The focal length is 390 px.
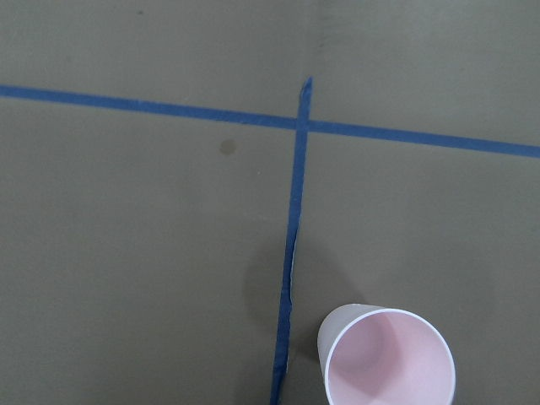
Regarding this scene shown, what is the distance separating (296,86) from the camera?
0.322 m

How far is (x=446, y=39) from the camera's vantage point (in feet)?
1.096

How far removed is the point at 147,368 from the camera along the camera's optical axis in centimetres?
29.5

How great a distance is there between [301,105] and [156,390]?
0.248 meters

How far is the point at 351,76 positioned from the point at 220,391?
271mm

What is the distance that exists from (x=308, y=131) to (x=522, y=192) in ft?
0.609

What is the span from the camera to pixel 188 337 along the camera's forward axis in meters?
0.299

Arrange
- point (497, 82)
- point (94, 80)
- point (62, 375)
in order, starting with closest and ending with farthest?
1. point (62, 375)
2. point (94, 80)
3. point (497, 82)

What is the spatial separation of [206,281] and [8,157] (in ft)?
0.592

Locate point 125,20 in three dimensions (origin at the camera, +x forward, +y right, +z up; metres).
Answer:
(0.318, -0.118, 0.149)

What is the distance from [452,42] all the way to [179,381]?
0.354 m

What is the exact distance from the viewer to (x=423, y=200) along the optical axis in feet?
1.049

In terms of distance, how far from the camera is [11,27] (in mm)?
312

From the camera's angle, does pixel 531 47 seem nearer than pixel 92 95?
No

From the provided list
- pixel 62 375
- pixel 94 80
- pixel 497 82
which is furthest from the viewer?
pixel 497 82

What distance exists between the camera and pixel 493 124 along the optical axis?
329mm

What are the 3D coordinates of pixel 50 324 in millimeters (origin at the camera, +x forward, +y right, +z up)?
(294, -165, -90)

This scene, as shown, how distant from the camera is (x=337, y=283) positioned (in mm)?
309

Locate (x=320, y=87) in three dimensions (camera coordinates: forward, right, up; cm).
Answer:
(32.3, 4.1, 9.7)

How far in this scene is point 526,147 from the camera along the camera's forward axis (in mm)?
329

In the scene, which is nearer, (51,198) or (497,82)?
(51,198)

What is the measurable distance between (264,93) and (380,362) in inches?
9.05

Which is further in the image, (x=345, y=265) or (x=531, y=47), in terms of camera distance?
(x=531, y=47)
